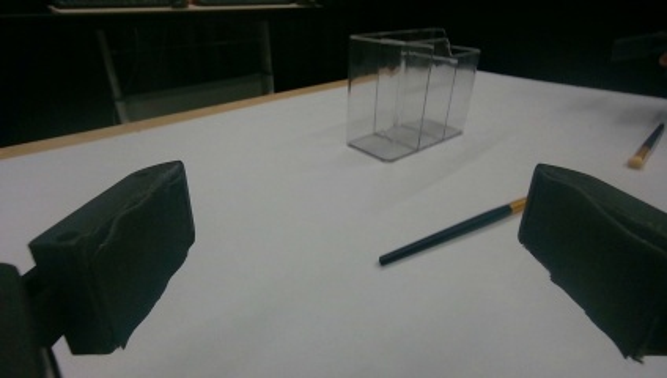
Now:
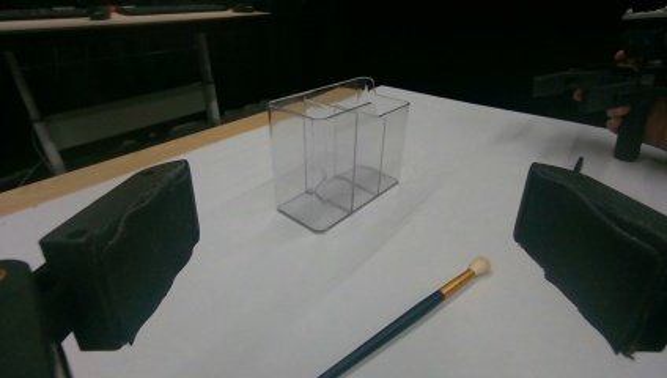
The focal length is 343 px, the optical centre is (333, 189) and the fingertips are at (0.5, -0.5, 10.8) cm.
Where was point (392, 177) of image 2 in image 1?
[457, 128]
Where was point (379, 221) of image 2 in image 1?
[444, 161]
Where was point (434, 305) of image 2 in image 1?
[499, 217]
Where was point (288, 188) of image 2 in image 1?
[358, 130]
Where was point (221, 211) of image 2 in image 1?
[294, 143]
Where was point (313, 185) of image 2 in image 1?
[382, 129]
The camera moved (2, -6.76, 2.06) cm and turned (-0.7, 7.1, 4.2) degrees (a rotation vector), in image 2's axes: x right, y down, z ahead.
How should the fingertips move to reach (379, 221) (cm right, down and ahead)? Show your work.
In image 1: (444, 161)
Lens distortion: small
Corrected for the turn = (444, 161) rotated by (0.7, -7.1, -4.2) degrees = (396, 151)
Disparity in y = 151 - 221 = -70 px
Pixels from centre = 151 - 189 = -38 px
Depth = (focal length · move down - pixels from centre · move ahead) / disparity = (343 · (-6.76) - (-38) · 2.06) / (-70) = (-2318.68 - (-78.28)) / (-70) = -2240.4 / (-70) = 32.0 cm
Right of the camera = (x - centre x) · depth / focal length = (379 - 333) · 32.0 / 343 = 4.3 cm
Down from the camera = (y - centre y) · depth / focal length = (221 - 189) · 32.0 / 343 = 3.0 cm
Offset = (right, down, depth) - fingertips = (4.3, 3.0, 32.0) - (0.5, -0.5, 10.8) = (3.8, 3.5, 21.2) cm
Between the fingers? no
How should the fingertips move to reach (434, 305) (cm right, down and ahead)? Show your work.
In image 1: (499, 217)
Lens distortion: small
Corrected for the turn = (499, 217) rotated by (0.7, -7.1, -4.2) degrees = (451, 201)
Disparity in y = 201 - 305 = -104 px
Pixels from centre = 201 - 189 = 12 px
Depth = (focal length · move down - pixels from centre · move ahead) / disparity = (343 · (-6.76) - 12 · 2.06) / (-104) = (-2318.68 - 24.72) / (-104) = -2343.4 / (-104) = 22.5 cm
Right of the camera = (x - centre x) · depth / focal length = (434 - 333) · 22.5 / 343 = 6.6 cm
Down from the camera = (y - centre y) · depth / focal length = (305 - 189) · 22.5 / 343 = 7.6 cm
Offset = (right, down, depth) - fingertips = (6.6, 7.6, 22.5) - (0.5, -0.5, 10.8) = (6.1, 8.1, 11.7) cm
Between the fingers? no
